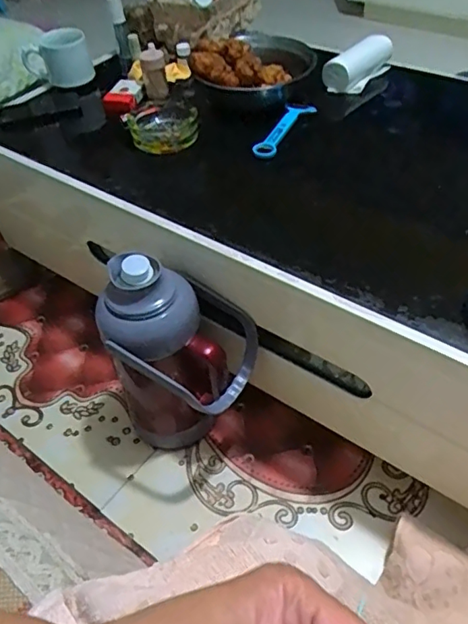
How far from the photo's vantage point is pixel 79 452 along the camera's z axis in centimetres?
96.8

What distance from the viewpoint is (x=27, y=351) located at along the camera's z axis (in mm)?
1128

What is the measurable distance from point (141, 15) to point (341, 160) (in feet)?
1.914

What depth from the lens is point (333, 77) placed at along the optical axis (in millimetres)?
1038

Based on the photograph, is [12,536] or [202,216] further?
[202,216]

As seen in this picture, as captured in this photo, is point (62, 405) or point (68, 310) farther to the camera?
point (68, 310)

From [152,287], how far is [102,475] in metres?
0.405

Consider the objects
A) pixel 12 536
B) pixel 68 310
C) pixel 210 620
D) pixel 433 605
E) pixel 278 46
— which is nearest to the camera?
pixel 210 620

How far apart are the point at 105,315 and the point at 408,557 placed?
0.557 m

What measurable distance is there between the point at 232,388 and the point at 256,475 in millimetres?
199

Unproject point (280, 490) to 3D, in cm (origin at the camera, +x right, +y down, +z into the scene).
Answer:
(8.1, 30.8, 89.8)

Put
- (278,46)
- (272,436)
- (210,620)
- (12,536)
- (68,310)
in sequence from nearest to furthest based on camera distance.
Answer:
(210,620) → (12,536) → (272,436) → (278,46) → (68,310)

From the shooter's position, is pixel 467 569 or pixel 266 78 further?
pixel 266 78

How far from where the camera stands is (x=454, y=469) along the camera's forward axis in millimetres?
890

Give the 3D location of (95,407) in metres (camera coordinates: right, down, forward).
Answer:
(-0.274, 0.188, 1.035)

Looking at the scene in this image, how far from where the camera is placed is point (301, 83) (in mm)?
1025

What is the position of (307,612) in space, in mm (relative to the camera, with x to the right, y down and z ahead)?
(25, 101, 175)

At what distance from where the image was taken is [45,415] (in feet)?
3.362

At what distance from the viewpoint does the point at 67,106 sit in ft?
3.647

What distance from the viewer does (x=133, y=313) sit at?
0.741 metres

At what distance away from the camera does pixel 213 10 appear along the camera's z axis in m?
1.117

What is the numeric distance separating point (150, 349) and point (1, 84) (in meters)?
1.011

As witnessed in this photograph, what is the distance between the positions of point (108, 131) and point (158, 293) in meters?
0.676
